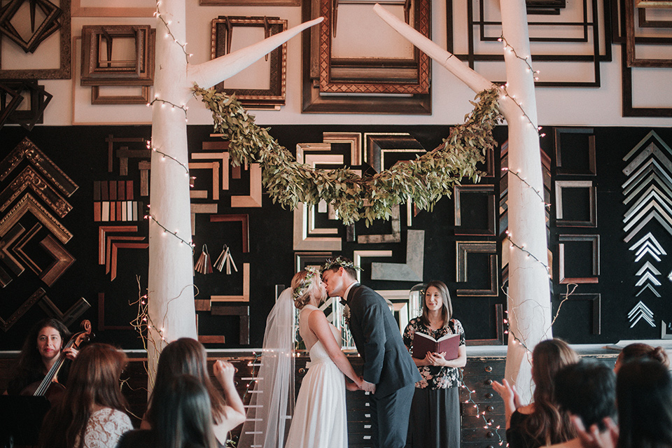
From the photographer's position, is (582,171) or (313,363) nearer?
(313,363)

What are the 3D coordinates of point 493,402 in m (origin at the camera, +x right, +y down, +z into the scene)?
(1.20, 1.36, 3.93)

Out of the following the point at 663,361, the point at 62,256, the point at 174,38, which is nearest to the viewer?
the point at 663,361

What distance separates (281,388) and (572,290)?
100 inches

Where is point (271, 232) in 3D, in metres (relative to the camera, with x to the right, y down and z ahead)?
(-0.57, 0.08, 4.52)

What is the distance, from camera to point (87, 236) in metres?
4.50

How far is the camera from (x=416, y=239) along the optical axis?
4.52 meters

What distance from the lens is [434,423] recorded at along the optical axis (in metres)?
3.48

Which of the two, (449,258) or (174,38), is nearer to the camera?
(174,38)

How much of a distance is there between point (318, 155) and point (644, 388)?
11.3 ft

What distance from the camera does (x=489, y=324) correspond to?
4516 millimetres

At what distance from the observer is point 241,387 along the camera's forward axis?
388 cm

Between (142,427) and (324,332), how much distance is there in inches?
58.1

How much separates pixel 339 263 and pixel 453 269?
145cm

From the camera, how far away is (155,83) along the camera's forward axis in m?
3.34

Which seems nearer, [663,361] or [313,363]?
[663,361]

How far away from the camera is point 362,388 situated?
3305 millimetres

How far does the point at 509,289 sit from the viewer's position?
3.52 meters

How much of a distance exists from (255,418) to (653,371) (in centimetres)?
287

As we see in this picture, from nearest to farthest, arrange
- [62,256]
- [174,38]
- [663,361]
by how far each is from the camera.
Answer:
[663,361]
[174,38]
[62,256]

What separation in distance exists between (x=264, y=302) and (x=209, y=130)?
159 cm

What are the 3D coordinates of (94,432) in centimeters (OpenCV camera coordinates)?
(-93, 80, 197)

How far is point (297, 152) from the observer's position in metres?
4.53
